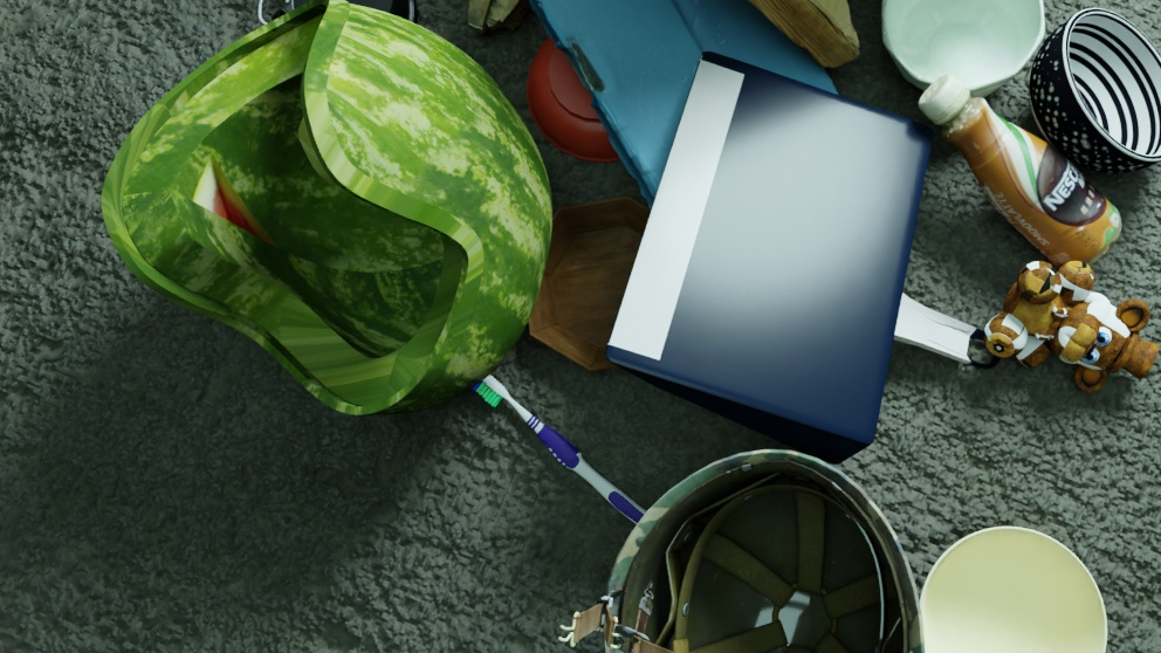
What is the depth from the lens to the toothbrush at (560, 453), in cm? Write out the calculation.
Opposite edges: (481, 382), (641, 519)
Physical size across the line of sight ≈ 15.0 cm
Size in the image = √((641 - 481)² + (519 - 382)²) = 211 px
Focal length ≈ 1070 px
Depth = focal length × physical size / size in the image = 1070 × 15.0 / 211 = 76.1 cm
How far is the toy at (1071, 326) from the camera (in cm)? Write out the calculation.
Opposite edges: (1006, 297), (1157, 356)
Physical size across the line of sight ≈ 11.4 cm
Size in the image = √((1157 - 1006)² + (356 - 297)²) = 162 px
Depth = focal length × physical size / size in the image = 1070 × 11.4 / 162 = 75.3 cm
